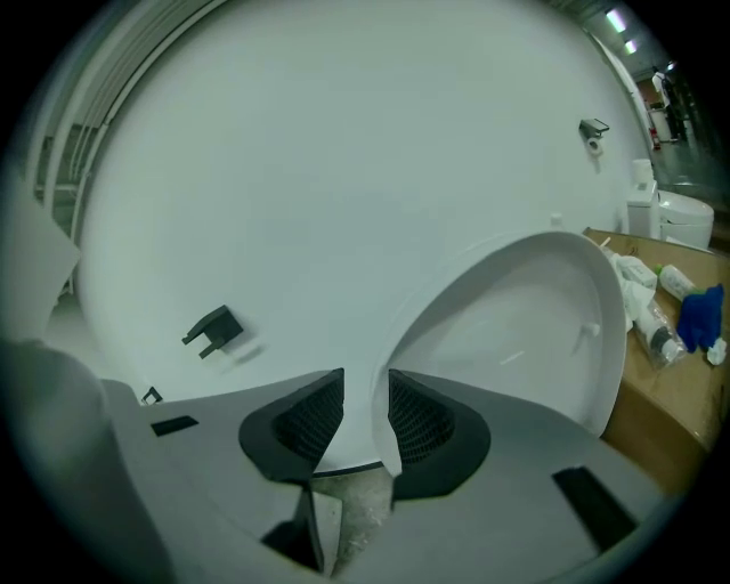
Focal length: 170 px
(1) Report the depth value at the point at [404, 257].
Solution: The camera is 394 mm from the point at [404, 257].
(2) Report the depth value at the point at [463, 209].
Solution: The camera is 363 mm from the point at [463, 209].
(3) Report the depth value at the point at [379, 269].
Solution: The camera is 401 mm from the point at [379, 269].
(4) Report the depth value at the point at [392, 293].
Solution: The camera is 417 mm from the point at [392, 293].
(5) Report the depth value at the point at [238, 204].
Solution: The camera is 349 mm from the point at [238, 204].
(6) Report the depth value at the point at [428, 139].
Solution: The camera is 318 mm from the point at [428, 139].
